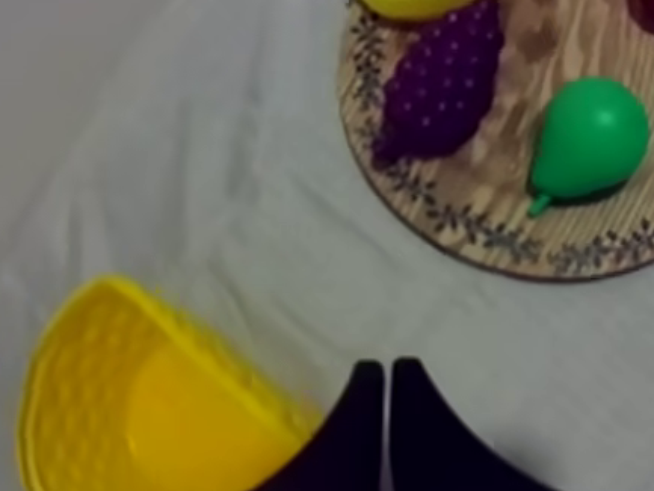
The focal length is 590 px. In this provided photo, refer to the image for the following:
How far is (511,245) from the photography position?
0.38m

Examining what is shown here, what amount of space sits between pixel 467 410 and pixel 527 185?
0.16 metres

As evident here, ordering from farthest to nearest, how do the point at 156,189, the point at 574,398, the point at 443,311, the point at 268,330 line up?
the point at 156,189 > the point at 268,330 > the point at 443,311 > the point at 574,398

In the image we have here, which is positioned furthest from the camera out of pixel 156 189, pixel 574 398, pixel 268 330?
pixel 156 189

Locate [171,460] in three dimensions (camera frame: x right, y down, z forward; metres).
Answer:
(-0.133, 0.179, 0.456)

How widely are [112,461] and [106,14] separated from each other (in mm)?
394

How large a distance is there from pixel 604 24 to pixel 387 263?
0.24 m

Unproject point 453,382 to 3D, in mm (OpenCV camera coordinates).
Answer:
(86, 94, 387)

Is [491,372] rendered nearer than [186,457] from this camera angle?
Yes

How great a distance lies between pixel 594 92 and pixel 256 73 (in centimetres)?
28.9

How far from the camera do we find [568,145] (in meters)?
0.33

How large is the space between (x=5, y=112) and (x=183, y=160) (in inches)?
7.19

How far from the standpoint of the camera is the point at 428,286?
0.40 metres

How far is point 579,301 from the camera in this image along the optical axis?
35.8 centimetres

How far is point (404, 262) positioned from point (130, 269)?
0.841 ft

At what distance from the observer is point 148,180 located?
1.720ft

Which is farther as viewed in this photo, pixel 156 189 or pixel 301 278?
pixel 156 189

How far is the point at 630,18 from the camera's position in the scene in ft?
1.20

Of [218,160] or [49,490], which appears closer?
[49,490]

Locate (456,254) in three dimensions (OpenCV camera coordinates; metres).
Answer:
(0.089, 0.006, 0.394)

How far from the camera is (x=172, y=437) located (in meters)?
0.46

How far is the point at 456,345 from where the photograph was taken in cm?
38.9

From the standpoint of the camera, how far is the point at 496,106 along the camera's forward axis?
40.3 centimetres
